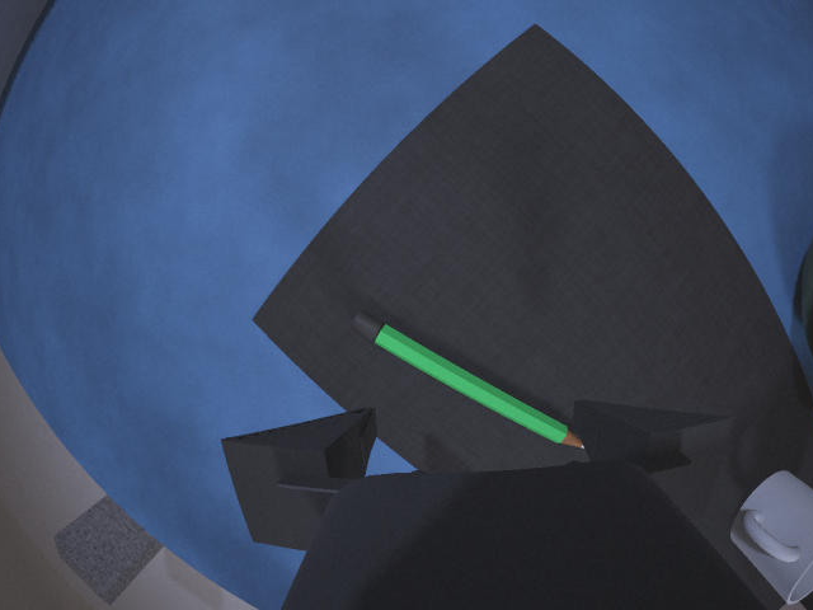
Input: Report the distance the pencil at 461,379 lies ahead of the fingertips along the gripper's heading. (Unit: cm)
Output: The pencil at 461,379: 2.8 cm.
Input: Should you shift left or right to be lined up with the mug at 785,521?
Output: My answer: right.
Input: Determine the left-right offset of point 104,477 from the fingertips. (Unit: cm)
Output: Just about 31.0 cm to the left.
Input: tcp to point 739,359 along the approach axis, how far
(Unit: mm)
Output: Estimated 35 mm.
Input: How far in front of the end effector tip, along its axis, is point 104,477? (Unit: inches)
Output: Roughly 1.8 in.
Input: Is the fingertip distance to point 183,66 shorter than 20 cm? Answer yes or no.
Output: no
